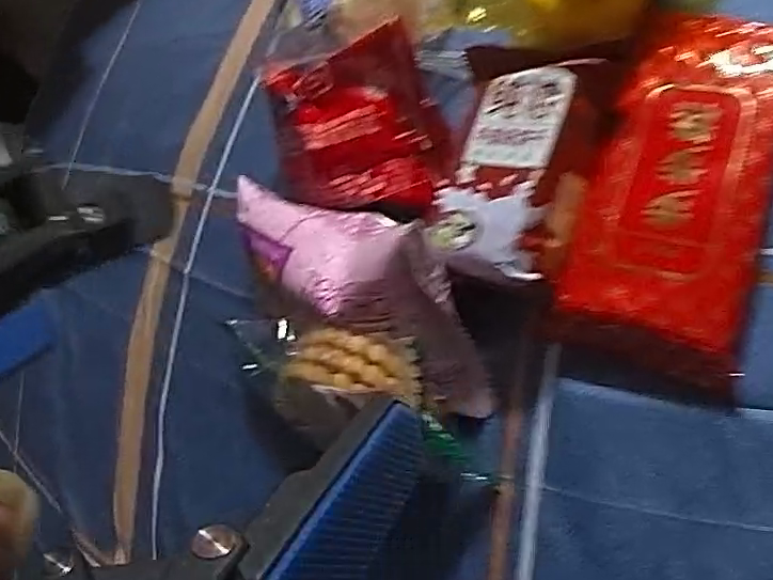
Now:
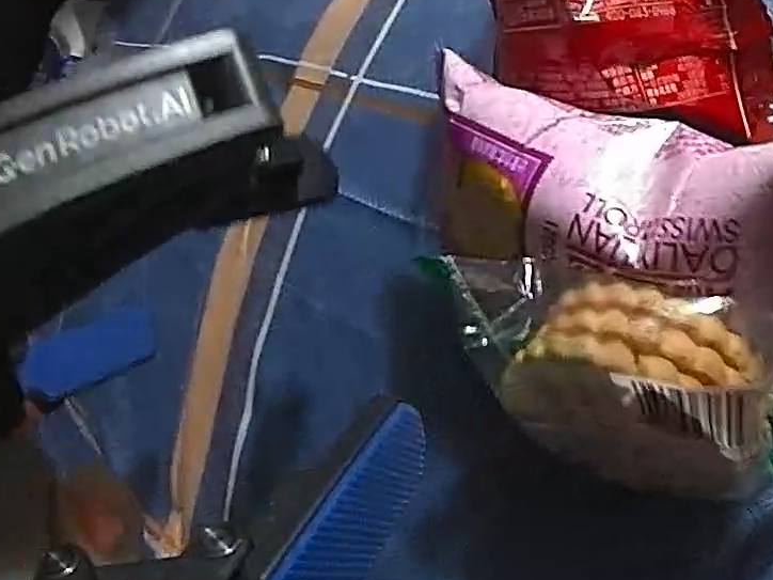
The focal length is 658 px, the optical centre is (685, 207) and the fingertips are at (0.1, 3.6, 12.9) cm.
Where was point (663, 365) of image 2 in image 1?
[344, 378]
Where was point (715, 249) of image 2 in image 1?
[373, 301]
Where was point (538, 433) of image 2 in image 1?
[306, 435]
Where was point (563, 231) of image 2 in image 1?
[298, 298]
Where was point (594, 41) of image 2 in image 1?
[326, 159]
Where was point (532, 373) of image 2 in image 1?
[284, 391]
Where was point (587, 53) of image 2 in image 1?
[324, 169]
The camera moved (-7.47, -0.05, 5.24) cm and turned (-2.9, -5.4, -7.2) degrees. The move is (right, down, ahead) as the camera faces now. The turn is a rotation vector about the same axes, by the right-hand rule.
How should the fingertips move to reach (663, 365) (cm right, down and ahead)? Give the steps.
Match in image 1: (344, 378)
Lens distortion: too large to triangulate
Depth by eye ~ 10.8 cm
Right of the camera = (x - centre x) * depth / focal length = (663 - 685) * 10.8 / 658 = -0.4 cm
Down from the camera = (y - centre y) * depth / focal length = (365 - 207) * 10.8 / 658 = 2.6 cm
Offset = (right, down, depth) - fingertips = (-0.4, 2.6, 10.8) - (0.1, 3.6, 12.9) = (-0.5, -1.0, -2.1) cm
Between the fingers? maybe
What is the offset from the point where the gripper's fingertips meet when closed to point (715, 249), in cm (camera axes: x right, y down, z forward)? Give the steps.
Match in image 1: (373, 301)
Lens distortion: too large to triangulate
Depth by eye ~ 11.5 cm
Right of the camera = (x - centre x) * depth / focal length = (715 - 685) * 11.5 / 658 = 0.5 cm
Down from the camera = (y - centre y) * depth / focal length = (249 - 207) * 11.5 / 658 = 0.7 cm
Offset = (right, down, depth) - fingertips = (0.5, 0.7, 11.5) - (0.1, 3.6, 12.9) = (0.4, -2.9, -1.4) cm
Between the fingers? no
